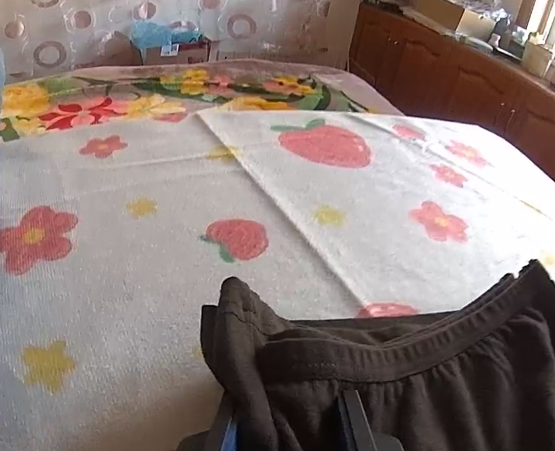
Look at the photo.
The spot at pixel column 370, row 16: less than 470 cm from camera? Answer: yes
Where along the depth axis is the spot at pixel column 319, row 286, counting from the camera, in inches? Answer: 7.9 in.
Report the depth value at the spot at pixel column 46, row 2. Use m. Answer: Maybe 1.408 m.
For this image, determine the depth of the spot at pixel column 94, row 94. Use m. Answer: 0.994 m.
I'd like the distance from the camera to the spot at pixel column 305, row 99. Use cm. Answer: The camera is 115.4 cm from the spot at pixel column 305, row 99.
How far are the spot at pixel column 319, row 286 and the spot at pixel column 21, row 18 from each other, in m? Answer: The distance is about 1.952 m.
